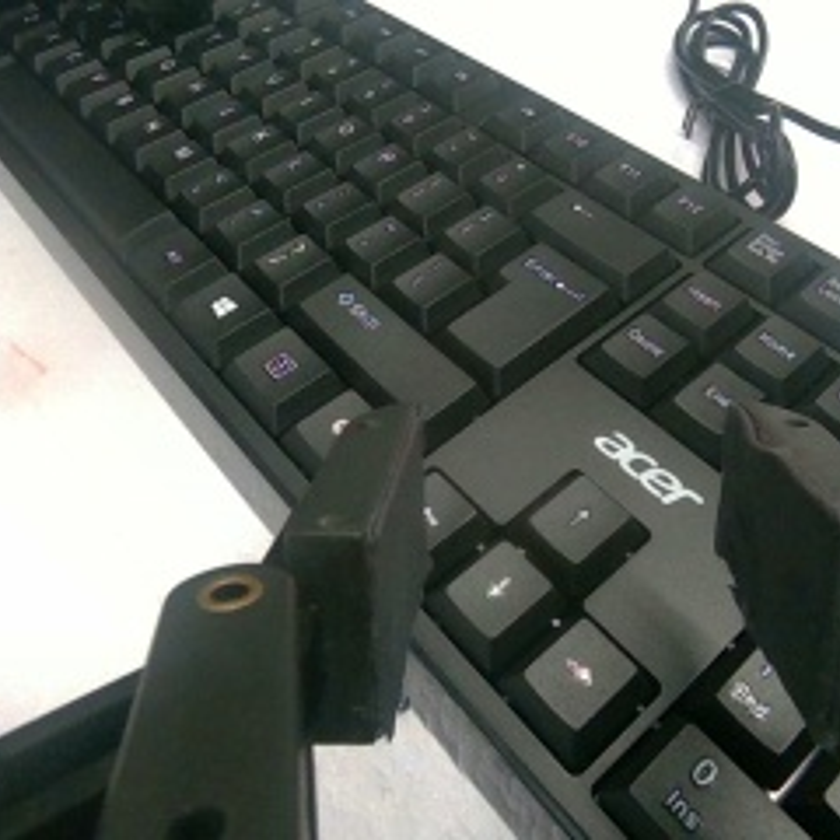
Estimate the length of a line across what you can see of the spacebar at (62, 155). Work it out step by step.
Real size: about 1.7 cm
Endpoints: (44, 174), (86, 132)
Apparent size = sqrt((86 - 44)^2 + (174 - 132)^2) = 59 px
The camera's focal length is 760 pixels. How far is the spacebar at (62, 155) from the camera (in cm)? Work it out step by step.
Distance from the camera = focal length * real size / apparent size = 760 * 1.7 / 59 = 21.9 cm
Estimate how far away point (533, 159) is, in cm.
20.4
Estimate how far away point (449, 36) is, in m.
0.282
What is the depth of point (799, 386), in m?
0.151
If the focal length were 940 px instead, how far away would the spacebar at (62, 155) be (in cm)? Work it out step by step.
Distance from the camera = focal length * real size / apparent size = 940 * 1.7 / 59 = 27.1 cm
